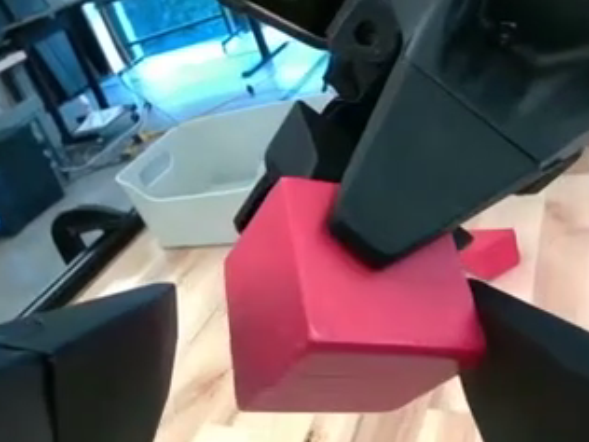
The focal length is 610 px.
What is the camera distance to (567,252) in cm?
40.0

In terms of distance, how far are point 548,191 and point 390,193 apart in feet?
1.362

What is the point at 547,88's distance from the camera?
0.112 meters

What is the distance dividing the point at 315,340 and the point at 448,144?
40mm

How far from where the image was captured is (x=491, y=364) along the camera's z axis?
0.301 feet

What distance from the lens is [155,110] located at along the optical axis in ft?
13.902

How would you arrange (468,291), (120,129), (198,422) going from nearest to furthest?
1. (468,291)
2. (198,422)
3. (120,129)

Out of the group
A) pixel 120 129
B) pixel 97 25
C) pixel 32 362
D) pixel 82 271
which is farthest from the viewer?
pixel 97 25

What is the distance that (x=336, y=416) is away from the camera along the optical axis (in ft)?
1.121

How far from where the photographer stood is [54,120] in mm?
4091

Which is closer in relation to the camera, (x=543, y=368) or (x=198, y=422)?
(x=543, y=368)

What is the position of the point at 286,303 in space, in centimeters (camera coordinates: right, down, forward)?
(-0.1, 1.2, 9.1)

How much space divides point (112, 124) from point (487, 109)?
436.8 centimetres

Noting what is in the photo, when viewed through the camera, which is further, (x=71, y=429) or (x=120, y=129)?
(x=120, y=129)

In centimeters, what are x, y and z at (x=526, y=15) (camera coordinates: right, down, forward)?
(4.5, -4.0, 12.0)

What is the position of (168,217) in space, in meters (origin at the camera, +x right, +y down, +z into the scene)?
(-0.120, -0.004, 0.565)

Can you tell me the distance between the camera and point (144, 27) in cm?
479.2

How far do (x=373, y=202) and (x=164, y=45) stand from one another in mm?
5065

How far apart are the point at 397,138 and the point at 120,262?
54.5 centimetres

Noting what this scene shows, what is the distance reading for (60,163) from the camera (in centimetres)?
372.5

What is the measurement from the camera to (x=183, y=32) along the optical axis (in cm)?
479.3

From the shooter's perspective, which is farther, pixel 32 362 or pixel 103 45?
pixel 103 45

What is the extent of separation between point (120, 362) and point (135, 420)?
0.011m
